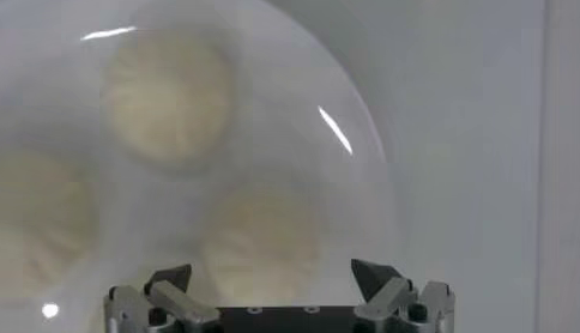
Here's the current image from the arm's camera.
dist the surface at (x=273, y=332) to the baozi at (x=259, y=234) (centimeters)	13.0
depth to the surface at (x=82, y=34) (centimeters)	22.6
the baozi at (x=259, y=234) depth (centimeters)	27.7
